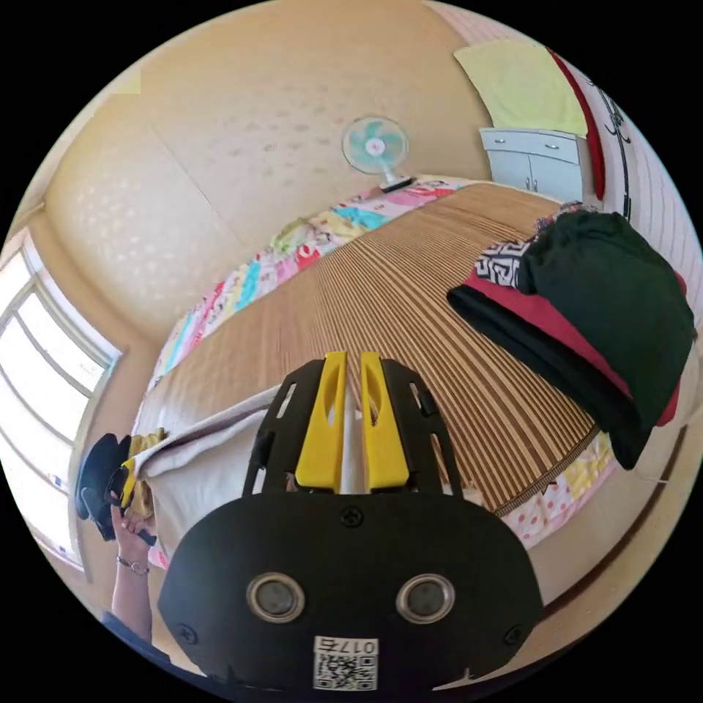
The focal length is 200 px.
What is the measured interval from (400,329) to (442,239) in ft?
1.39

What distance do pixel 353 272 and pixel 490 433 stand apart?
647 mm

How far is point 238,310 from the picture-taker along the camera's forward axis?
1.02 m

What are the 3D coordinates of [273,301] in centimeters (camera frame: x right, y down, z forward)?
(-35.3, -25.8, 85.6)

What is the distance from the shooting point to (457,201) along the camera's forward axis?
0.73m

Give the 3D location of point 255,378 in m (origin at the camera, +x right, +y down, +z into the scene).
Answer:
(-0.293, 0.057, 0.581)

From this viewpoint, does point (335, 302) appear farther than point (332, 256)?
No

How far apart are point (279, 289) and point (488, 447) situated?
3.231 feet

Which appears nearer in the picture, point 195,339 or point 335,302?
point 335,302

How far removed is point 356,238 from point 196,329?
4.154 ft

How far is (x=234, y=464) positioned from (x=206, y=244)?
194.0 centimetres

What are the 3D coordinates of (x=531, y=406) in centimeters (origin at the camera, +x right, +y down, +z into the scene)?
(28.5, 7.6, 24.8)

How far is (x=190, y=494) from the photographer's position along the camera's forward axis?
0.41 meters

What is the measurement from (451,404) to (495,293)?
22.3 cm

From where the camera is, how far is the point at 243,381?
60.0 cm

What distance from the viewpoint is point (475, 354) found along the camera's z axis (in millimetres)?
343

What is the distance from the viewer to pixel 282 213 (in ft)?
4.79

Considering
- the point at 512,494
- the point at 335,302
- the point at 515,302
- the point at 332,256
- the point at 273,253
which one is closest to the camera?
the point at 512,494

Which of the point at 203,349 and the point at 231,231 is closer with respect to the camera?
the point at 203,349

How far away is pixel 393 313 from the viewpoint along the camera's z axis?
495 mm

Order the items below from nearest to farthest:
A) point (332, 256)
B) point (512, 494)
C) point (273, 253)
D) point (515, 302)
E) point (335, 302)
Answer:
point (512, 494)
point (515, 302)
point (335, 302)
point (332, 256)
point (273, 253)

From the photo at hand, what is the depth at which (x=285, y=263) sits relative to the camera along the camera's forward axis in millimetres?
1163

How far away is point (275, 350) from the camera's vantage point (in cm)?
61.9
